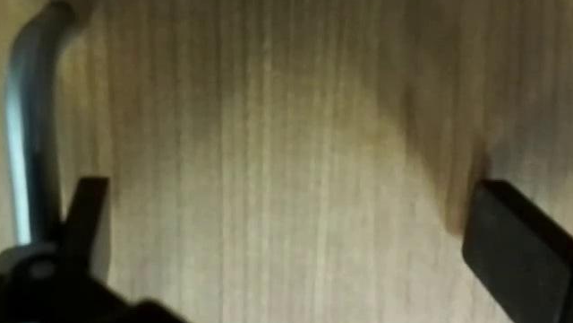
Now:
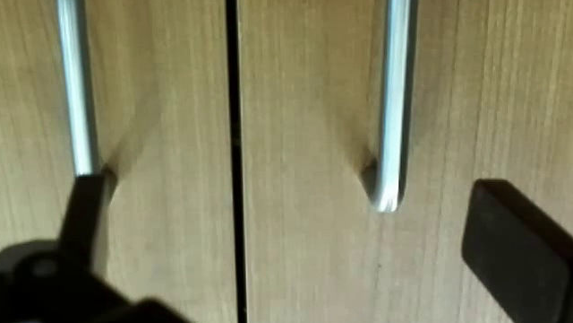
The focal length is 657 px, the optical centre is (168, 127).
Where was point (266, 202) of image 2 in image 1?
out of view
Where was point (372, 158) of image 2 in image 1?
out of view
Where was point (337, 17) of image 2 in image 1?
hidden
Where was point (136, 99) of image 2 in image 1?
out of view
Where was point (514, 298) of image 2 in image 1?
on the gripper
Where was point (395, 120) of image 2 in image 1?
out of view
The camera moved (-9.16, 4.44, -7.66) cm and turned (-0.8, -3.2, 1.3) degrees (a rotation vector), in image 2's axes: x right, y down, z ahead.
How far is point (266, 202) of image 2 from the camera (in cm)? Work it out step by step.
In image 1: out of view, so can't triangulate
Estimated depth ~ 26.5 cm
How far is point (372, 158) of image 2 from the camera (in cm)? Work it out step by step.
In image 1: out of view, so can't triangulate
Estimated depth ~ 25.4 cm
